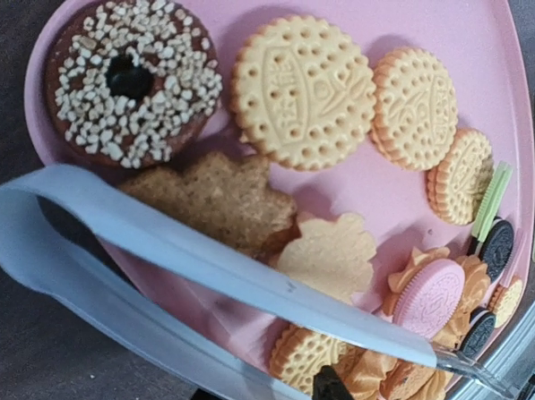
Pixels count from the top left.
(1) To close the gap between the tan ridged cookie seen at (303,98) and the black cookie seen at (482,319) by moving only the tan ridged cookie seen at (303,98), which way should the arm slide it in the image, right or left? Return JSON.
Solution: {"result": "right"}
(2) Is pulling the tan ridged cookie seen at (303,98) to the left in the photo a way to move it away from the black cookie seen at (482,319)? Return JSON.
Solution: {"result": "yes"}
(3) To focus on the tan ridged cookie seen at (303,98) instead of the black cookie seen at (482,319), should a photographer set the lens nearer or farther? Return JSON.
Solution: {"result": "nearer"}
(4) Pulling the pink tray seen at (470,35) to centre it in the picture: is the leading edge its left or right side? Return JSON.
Solution: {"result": "left"}
(5) Using a camera frame where z increases straight out from the lens, is the z value of the tan ridged cookie seen at (303,98) smaller than that of the black cookie seen at (482,319)? Return JSON.
Solution: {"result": "yes"}
